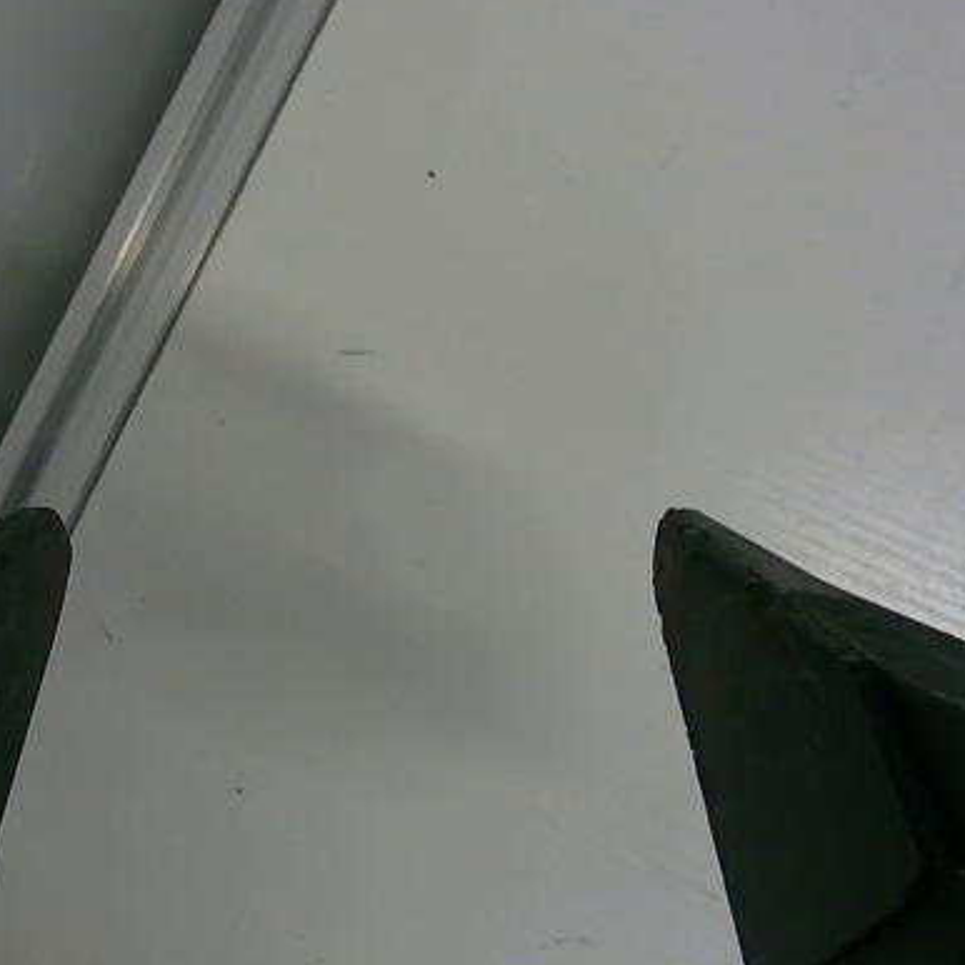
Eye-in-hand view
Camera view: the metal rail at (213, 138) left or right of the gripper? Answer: Left, judging by the image.
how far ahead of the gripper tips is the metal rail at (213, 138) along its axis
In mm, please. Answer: 171 mm along the approach axis.
